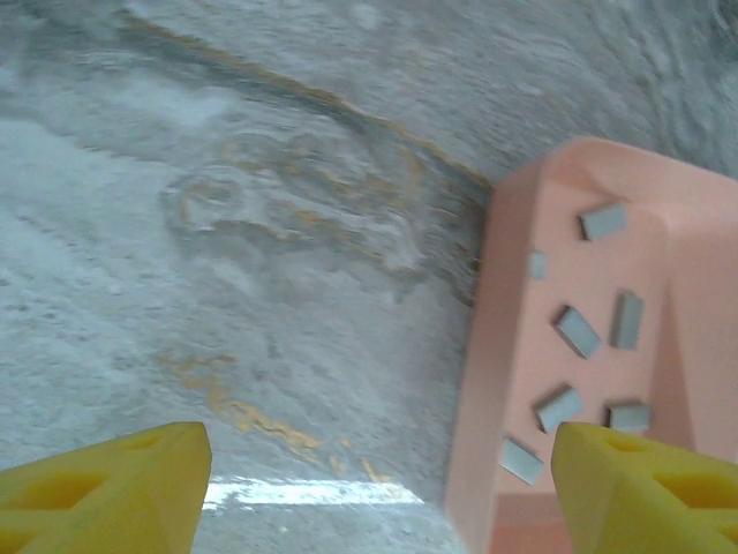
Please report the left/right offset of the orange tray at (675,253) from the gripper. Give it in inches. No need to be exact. Roughly 6 in to the right.
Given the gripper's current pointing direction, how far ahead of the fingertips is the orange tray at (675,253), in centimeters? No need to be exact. Roughly 15 cm.
